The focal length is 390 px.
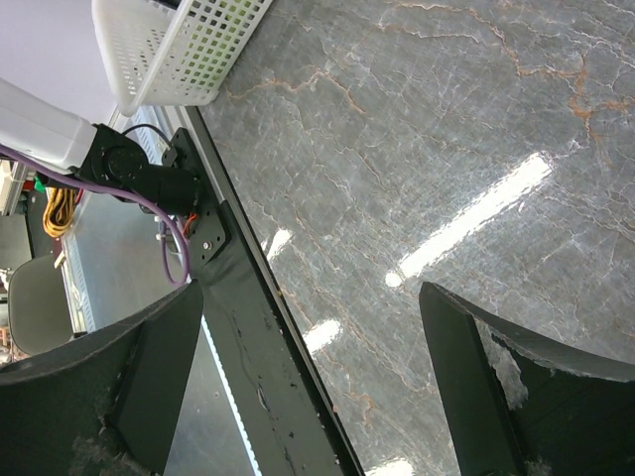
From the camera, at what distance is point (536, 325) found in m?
0.254

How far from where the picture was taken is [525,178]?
261mm

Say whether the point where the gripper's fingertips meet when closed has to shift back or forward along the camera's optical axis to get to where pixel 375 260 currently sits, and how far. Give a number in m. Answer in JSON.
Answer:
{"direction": "forward", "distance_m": 0.189}

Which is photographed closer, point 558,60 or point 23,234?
point 558,60

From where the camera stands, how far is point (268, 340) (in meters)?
0.425

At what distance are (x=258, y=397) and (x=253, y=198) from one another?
0.223 meters

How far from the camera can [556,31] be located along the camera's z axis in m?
0.251

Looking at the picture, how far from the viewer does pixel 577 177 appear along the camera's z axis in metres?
0.241

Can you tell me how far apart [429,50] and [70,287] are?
0.878m

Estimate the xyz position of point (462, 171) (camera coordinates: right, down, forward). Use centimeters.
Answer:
(11.0, -5.1, 28.9)

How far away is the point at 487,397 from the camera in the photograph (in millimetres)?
93

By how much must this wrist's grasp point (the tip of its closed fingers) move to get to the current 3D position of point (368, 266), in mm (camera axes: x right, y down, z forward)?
(48, 3, 194)

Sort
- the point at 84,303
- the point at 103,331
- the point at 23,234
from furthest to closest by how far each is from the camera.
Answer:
the point at 23,234 → the point at 84,303 → the point at 103,331

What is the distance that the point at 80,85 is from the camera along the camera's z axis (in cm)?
66.0

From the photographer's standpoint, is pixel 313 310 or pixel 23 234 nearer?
pixel 313 310

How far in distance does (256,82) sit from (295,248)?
20.4 cm

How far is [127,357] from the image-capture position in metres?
0.090

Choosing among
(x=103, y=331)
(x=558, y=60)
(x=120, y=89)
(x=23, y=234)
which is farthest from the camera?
(x=23, y=234)

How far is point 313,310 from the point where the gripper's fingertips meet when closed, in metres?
0.241

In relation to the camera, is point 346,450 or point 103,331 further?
point 346,450

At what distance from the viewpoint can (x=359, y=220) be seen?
35.0cm

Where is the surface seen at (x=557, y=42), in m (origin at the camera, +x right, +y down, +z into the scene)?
(0.158, -0.128, 0.251)

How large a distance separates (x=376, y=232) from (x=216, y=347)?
269 mm

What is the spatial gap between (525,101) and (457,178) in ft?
0.220

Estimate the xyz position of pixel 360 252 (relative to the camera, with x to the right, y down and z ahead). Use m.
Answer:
(0.040, 0.012, 0.349)

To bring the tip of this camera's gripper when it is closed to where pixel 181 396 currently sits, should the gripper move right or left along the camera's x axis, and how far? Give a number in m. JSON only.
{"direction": "left", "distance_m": 0.042}

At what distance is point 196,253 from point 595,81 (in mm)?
442
